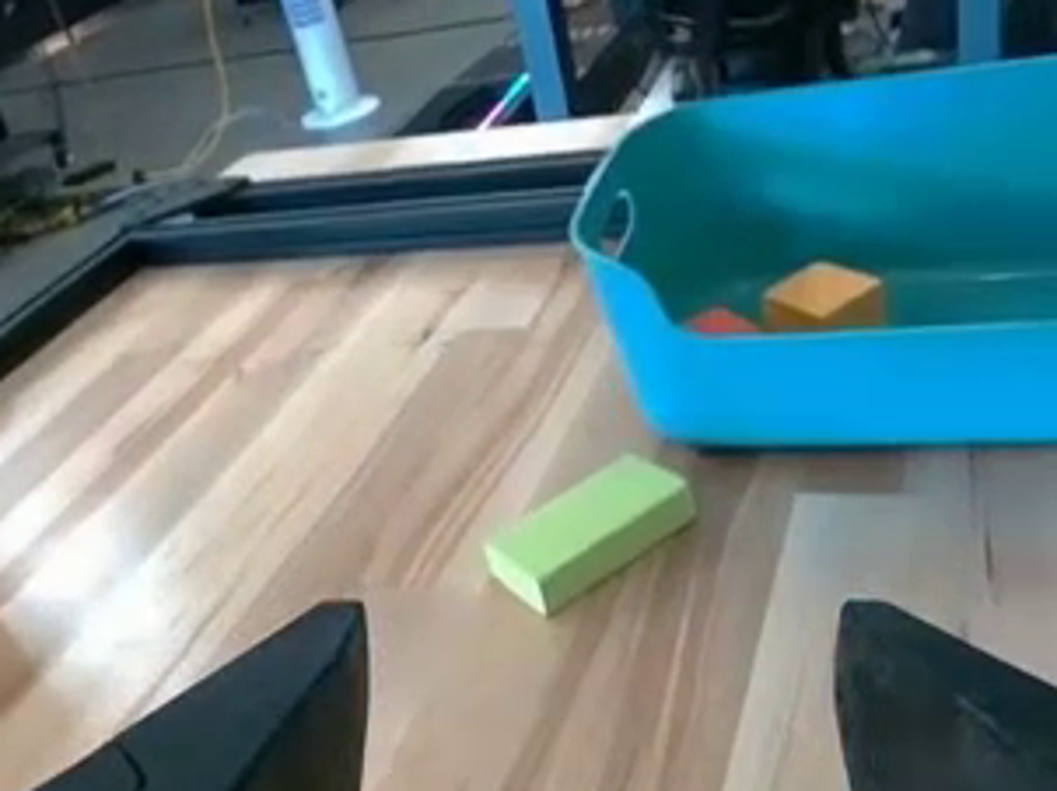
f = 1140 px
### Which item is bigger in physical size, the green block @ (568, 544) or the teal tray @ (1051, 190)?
teal tray

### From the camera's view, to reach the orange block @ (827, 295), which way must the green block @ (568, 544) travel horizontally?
right

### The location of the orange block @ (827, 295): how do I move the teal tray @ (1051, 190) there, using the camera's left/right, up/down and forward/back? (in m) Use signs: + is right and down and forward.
[-0.090, 0.043, -0.022]

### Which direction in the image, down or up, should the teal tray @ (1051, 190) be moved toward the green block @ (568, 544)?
down

